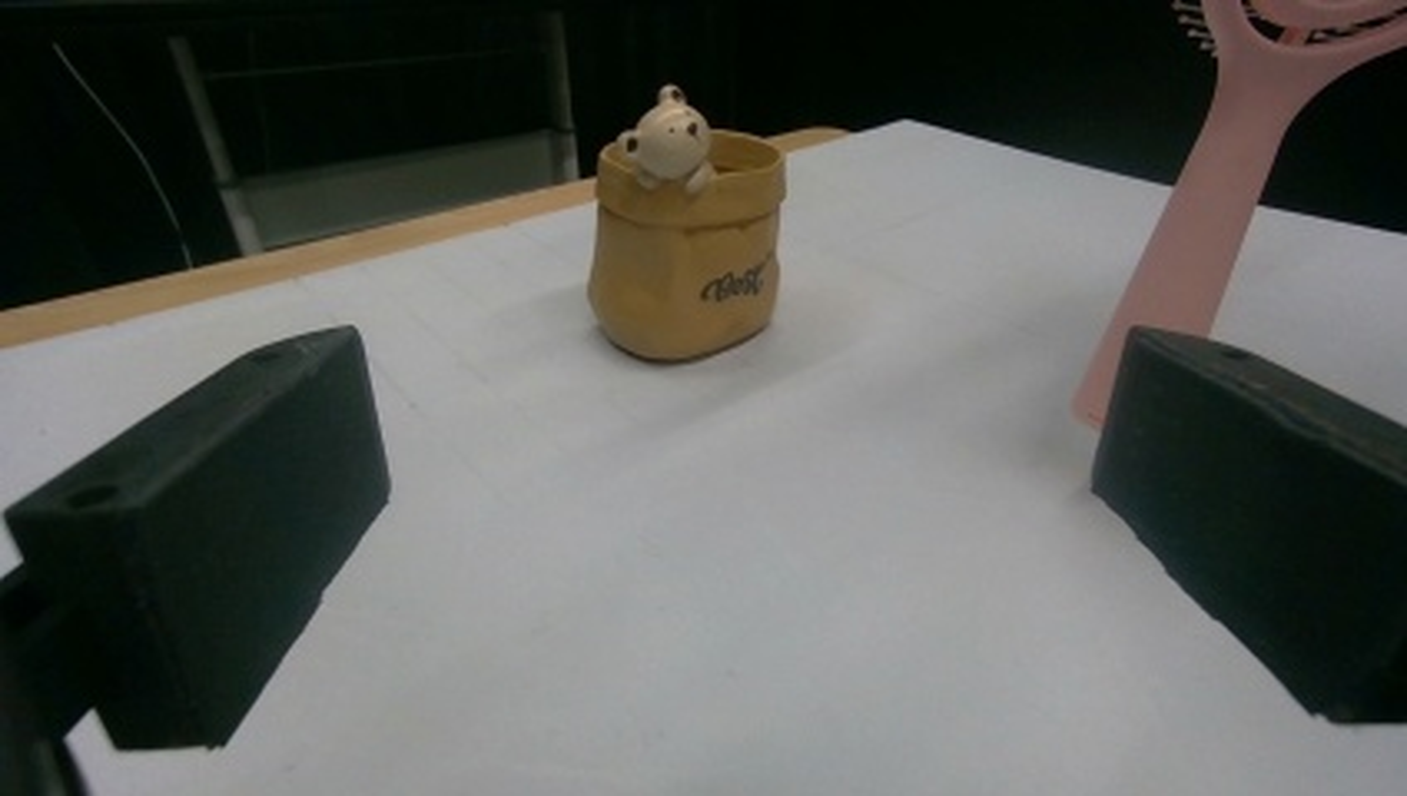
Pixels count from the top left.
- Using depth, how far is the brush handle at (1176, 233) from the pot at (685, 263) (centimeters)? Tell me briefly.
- approx 16.1 cm
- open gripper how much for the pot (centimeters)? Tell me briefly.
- Close to 7.3 cm.
